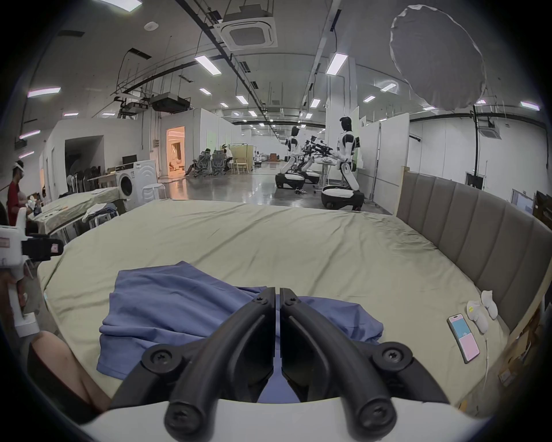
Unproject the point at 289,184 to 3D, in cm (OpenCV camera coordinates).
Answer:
(33.1, -89.2, 391.5)

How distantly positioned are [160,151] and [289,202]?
24.473ft

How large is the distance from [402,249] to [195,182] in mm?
5861

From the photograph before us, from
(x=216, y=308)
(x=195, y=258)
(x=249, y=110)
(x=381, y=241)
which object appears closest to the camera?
(x=216, y=308)

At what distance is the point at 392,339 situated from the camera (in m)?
0.23

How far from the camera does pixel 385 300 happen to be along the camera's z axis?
343mm

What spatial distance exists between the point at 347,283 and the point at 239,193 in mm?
3587

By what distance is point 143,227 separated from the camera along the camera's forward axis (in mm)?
675

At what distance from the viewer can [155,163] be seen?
7.731ft

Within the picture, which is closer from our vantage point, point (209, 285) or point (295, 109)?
point (209, 285)

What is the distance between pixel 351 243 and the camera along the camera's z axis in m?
0.64

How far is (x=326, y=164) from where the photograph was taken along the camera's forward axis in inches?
145.68

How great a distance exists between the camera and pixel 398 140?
6.666 ft

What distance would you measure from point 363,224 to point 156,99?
7.78m

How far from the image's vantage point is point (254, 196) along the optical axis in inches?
137.01

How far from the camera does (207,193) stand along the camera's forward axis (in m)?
3.69

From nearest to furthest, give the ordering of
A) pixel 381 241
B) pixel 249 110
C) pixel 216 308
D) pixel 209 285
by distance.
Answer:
pixel 216 308, pixel 209 285, pixel 381 241, pixel 249 110

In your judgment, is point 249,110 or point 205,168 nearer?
point 205,168

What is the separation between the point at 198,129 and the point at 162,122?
87.66 inches

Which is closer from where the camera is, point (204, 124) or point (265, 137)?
point (204, 124)

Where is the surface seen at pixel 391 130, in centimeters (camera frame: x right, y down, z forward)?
(210.3, -164.5, 218.1)

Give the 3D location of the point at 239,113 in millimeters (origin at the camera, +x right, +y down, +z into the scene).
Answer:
(-1936, -5809, 7485)

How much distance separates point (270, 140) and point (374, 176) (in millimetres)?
6118
